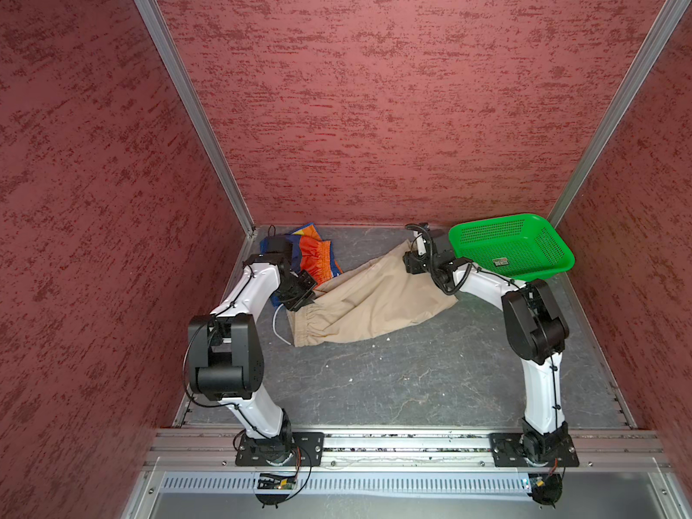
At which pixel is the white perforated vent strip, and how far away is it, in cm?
(346, 485), 71.3 cm
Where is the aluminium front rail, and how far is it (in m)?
(645, 449), 0.776 m
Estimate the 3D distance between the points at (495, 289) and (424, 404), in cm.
40.3
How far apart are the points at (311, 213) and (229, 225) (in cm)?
29.7
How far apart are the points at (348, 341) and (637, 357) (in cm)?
78.6
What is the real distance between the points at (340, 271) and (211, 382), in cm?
63.4
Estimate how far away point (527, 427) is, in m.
0.684
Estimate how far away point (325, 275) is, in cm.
102.9
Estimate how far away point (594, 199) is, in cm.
102.1
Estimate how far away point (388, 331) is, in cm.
94.3
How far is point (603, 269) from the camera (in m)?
0.974
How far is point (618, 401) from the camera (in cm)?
87.0
